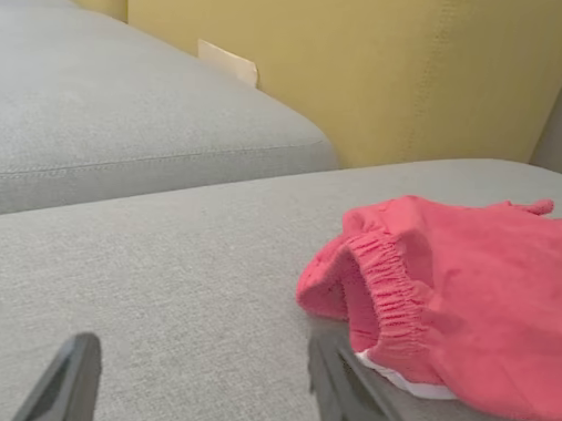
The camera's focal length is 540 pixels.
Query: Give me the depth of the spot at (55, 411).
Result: Around 7.8 cm
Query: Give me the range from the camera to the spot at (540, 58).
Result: Around 83.5 cm
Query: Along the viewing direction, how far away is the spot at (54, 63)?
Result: Around 84.4 cm
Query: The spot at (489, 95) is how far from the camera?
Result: Around 81.1 cm
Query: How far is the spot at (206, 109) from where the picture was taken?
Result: Around 76.0 cm
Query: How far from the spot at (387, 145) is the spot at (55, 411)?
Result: Around 76.8 cm
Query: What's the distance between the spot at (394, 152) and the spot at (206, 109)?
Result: Around 26.8 cm
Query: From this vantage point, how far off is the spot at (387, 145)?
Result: Around 81.4 cm
